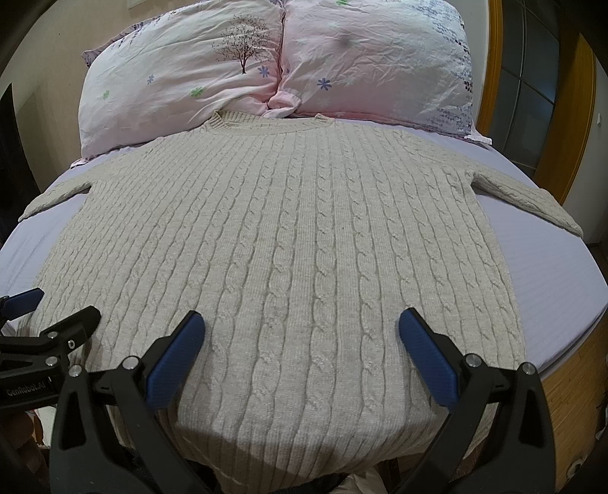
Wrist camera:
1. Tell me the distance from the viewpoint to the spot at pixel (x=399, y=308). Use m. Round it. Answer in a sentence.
The z-distance from the camera to the spot at pixel (x=399, y=308) is 0.12 m.
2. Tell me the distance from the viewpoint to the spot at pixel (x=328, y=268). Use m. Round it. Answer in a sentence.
The z-distance from the camera to the spot at pixel (x=328, y=268) is 0.14 m.
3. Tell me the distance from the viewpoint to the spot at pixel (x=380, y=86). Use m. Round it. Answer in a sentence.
The z-distance from the camera to the spot at pixel (x=380, y=86) is 0.33 m.
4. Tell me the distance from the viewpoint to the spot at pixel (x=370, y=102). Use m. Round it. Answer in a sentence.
The z-distance from the camera to the spot at pixel (x=370, y=102) is 0.36 m.
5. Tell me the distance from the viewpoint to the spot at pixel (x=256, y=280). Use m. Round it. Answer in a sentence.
The z-distance from the camera to the spot at pixel (x=256, y=280) is 0.13 m.
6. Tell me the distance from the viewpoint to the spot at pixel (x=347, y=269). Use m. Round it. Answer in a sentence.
The z-distance from the camera to the spot at pixel (x=347, y=269) is 0.14 m.
